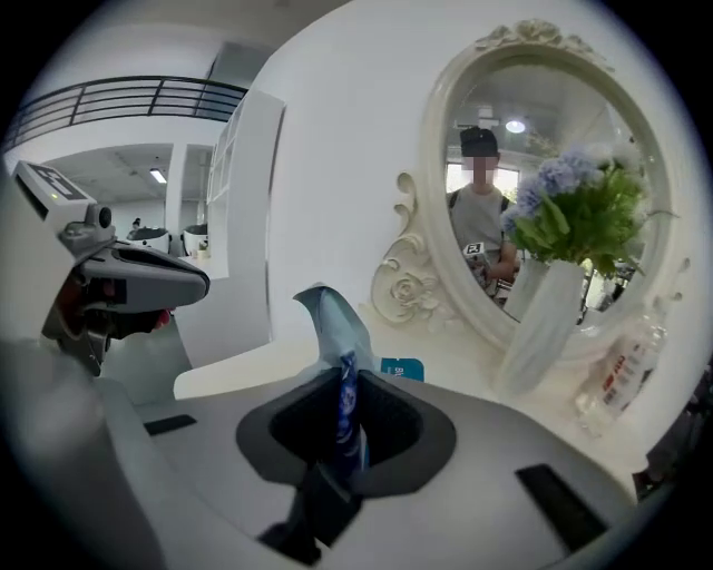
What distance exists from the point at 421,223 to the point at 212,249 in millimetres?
1739

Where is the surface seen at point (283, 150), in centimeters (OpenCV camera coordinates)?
(-37.5, -76.2, 73.8)

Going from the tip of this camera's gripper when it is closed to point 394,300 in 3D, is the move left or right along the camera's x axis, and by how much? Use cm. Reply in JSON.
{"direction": "right", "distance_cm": 9.7}

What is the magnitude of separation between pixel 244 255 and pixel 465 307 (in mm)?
1082

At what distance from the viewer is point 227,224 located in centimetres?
77.0

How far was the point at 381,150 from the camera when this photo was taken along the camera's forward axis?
1.122 feet

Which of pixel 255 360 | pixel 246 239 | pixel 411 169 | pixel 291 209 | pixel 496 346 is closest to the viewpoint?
pixel 496 346

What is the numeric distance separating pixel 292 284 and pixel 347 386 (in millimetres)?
780

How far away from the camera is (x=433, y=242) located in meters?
0.274

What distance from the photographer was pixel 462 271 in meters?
0.252

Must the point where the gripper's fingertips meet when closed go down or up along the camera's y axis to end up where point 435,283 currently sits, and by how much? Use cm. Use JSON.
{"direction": "up", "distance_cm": 6.3}

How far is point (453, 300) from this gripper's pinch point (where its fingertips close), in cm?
25.3

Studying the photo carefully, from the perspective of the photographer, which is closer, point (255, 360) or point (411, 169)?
point (411, 169)

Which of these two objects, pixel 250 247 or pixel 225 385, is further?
pixel 250 247

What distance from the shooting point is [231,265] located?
0.854 meters

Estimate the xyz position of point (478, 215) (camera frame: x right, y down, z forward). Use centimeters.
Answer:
(23.0, -13.3, 24.9)

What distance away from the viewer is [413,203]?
284 millimetres

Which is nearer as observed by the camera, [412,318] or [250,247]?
[412,318]

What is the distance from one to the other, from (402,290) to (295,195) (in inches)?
26.40

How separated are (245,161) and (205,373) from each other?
3.385 ft

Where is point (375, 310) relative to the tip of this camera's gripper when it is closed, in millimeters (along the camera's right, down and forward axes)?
(63, -4, 275)

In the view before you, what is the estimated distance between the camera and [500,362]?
21.4 cm

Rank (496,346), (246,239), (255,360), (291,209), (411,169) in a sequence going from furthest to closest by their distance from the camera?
(246,239) > (291,209) > (255,360) > (411,169) > (496,346)

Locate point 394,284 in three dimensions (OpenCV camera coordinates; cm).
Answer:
(8.7, -0.8, 33.0)

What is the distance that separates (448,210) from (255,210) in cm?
101.2

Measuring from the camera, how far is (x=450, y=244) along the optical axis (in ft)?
0.840

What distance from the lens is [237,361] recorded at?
0.312 m
